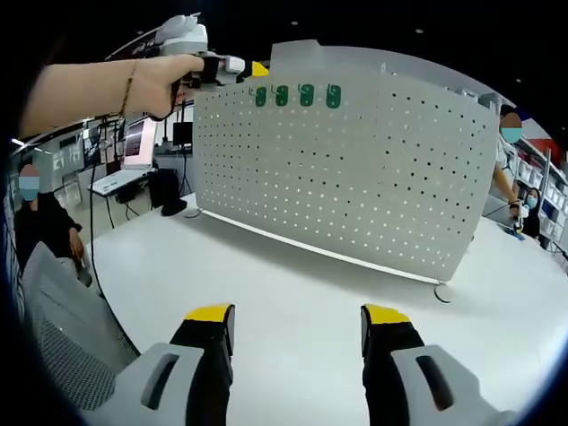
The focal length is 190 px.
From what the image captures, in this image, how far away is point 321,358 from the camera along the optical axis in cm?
18.5

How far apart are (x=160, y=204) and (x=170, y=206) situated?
7.425 ft

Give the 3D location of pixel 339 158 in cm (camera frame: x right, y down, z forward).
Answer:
(9.7, -9.7, 31.6)

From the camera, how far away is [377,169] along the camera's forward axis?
29.0cm

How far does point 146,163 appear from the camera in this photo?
62.4 centimetres

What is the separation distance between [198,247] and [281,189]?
0.226 metres

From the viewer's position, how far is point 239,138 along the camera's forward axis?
0.403 meters

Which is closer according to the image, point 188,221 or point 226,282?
point 226,282

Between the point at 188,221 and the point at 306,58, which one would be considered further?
the point at 306,58

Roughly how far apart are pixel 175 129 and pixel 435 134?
299.9cm

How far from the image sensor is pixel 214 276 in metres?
0.316

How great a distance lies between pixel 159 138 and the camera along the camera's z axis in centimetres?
425.7

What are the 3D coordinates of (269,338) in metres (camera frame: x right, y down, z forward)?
(-0.021, 0.167, 0.213)

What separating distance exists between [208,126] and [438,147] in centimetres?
51.3

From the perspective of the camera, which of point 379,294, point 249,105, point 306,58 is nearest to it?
point 379,294

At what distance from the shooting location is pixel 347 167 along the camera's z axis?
1.033 feet

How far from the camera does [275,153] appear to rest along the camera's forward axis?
37.3 centimetres

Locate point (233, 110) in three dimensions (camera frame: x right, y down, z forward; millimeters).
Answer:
(-119, -237, 384)

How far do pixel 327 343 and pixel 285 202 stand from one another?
28.4 centimetres

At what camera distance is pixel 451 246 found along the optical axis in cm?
25.4

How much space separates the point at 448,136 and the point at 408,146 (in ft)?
0.262

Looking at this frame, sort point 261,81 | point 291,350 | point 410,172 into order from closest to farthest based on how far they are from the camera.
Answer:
point 291,350 < point 410,172 < point 261,81
